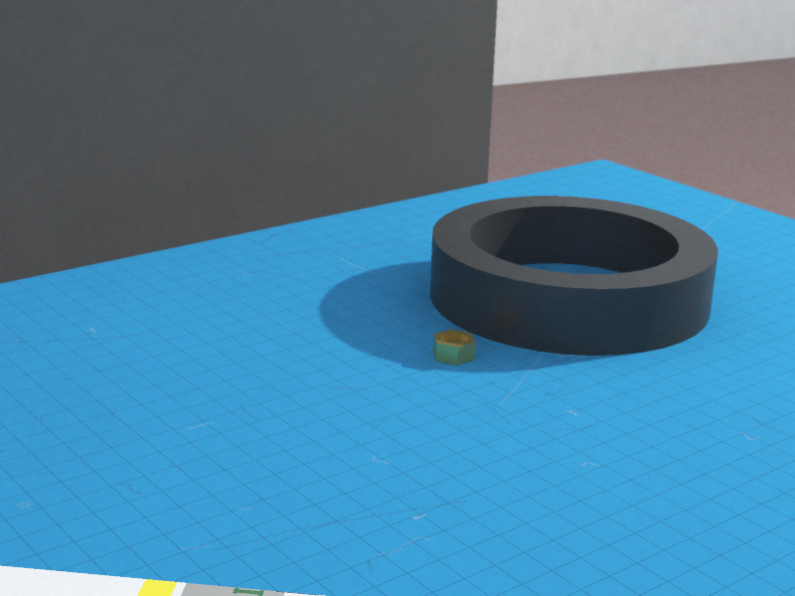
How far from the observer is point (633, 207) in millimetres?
512

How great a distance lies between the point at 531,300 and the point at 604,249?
0.09 metres

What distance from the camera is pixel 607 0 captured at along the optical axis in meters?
4.36

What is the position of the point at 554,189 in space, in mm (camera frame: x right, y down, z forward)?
(74, -51, 616)

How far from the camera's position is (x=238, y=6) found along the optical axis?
62.4 cm

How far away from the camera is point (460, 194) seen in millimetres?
604

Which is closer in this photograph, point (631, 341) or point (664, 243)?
point (631, 341)

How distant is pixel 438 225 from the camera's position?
48.4 cm

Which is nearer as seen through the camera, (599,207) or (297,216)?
(599,207)

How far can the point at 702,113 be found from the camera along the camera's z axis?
13.011 ft

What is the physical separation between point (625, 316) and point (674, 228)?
0.07 metres

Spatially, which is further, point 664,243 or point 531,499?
point 664,243

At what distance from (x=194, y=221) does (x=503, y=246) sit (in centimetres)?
19.8

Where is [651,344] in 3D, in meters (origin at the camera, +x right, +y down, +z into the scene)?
(0.086, 0.016, 0.441)

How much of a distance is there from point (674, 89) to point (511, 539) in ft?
13.47

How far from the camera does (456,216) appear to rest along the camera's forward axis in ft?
1.63

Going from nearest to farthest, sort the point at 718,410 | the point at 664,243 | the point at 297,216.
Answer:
the point at 718,410 → the point at 664,243 → the point at 297,216

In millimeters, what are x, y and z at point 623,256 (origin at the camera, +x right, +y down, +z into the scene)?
(88, -16, 509)

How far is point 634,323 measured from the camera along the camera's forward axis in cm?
43.5

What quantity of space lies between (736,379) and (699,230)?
0.08m

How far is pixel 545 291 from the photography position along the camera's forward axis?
43.1 cm

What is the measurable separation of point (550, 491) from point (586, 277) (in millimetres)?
106

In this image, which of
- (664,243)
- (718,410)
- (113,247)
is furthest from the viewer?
(113,247)
